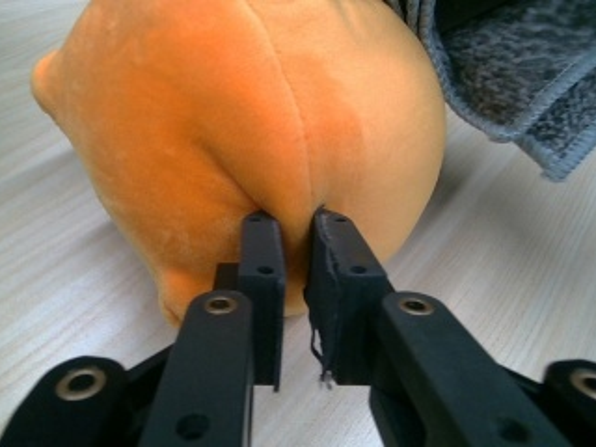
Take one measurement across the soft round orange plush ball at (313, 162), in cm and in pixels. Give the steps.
Physical size ~ 10.6 cm
Edges: (84, 162), (440, 162)
Size in the image = 440 - 84 = 356 px
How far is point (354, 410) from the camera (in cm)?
14.7
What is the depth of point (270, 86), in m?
0.085
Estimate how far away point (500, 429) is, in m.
0.046
